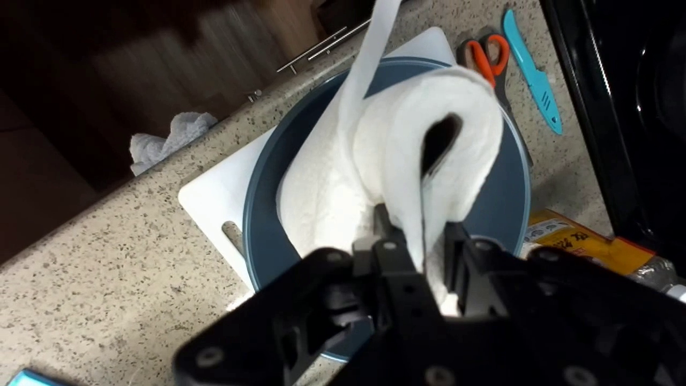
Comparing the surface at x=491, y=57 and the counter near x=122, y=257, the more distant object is the surface at x=491, y=57.
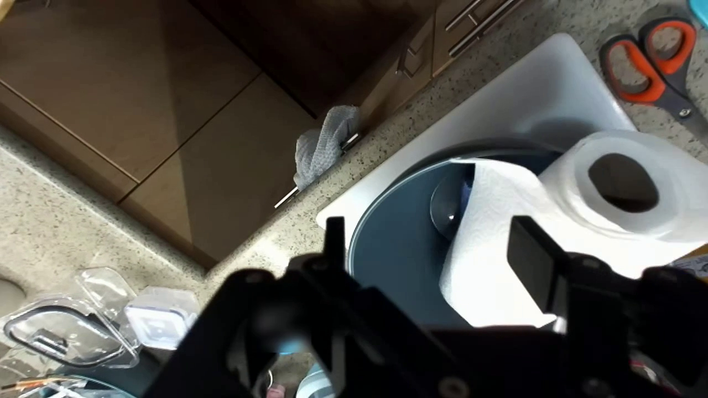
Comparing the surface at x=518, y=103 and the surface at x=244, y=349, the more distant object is the surface at x=518, y=103.
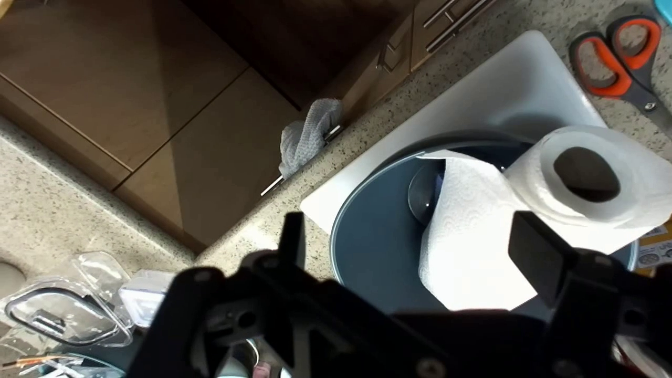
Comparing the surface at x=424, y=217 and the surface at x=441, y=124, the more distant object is the surface at x=424, y=217.
